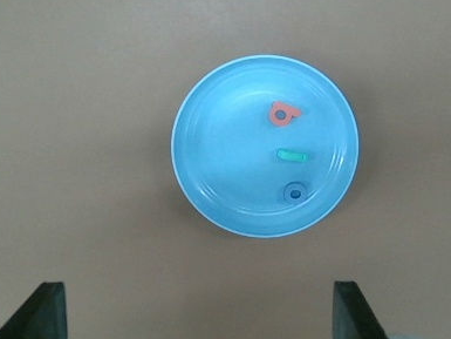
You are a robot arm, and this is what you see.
**What two moves in the plane at right angles to the fingers would put the TCP in line with the blue plate at [266, 135]? Answer in centimetres.**
5.0 to the right and 1.6 up

**Please report the distance between the lens and the blue plate at [266, 135]. Answer in centimetres. Digits only.**
49.8

